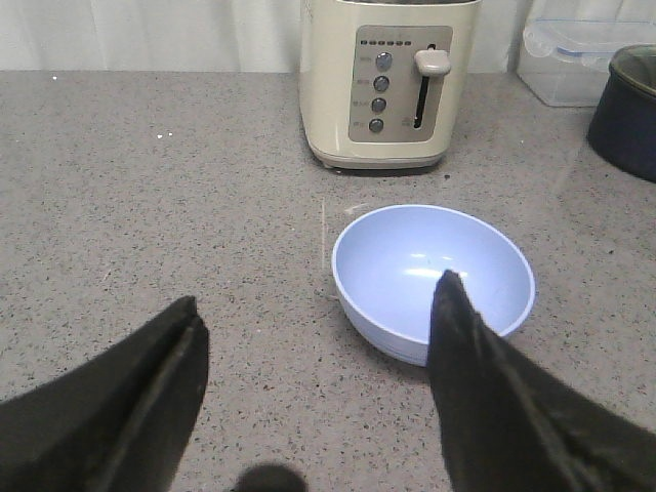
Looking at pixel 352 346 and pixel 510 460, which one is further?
pixel 352 346

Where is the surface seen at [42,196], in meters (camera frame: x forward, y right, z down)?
(0.470, -0.266, -0.025)

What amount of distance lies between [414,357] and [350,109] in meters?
0.248

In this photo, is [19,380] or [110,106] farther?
[110,106]

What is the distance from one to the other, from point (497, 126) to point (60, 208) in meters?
0.483

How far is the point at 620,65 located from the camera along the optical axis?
0.537 m

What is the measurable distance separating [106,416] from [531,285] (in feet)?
0.985

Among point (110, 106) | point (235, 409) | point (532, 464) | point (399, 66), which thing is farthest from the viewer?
point (110, 106)

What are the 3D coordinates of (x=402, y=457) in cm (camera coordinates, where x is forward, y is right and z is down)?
(29.2, 4.2, 13.5)

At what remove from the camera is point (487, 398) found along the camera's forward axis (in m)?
0.087

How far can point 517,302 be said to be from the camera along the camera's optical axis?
0.327 metres

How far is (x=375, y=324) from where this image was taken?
296mm

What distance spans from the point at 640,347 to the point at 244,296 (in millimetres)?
288

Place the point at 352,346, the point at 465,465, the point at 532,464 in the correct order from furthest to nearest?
1. the point at 352,346
2. the point at 465,465
3. the point at 532,464

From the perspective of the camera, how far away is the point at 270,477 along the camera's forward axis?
11.05 inches

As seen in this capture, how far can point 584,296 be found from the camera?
397 millimetres

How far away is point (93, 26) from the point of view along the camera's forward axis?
0.659 meters

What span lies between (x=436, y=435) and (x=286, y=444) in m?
0.089

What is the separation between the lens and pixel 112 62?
68.9cm

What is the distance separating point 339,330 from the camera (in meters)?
0.362

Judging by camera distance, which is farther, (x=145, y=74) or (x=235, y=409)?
(x=145, y=74)

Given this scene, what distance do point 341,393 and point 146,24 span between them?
0.559m

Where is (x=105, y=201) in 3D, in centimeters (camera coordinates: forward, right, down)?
(46.8, -20.7, -2.0)
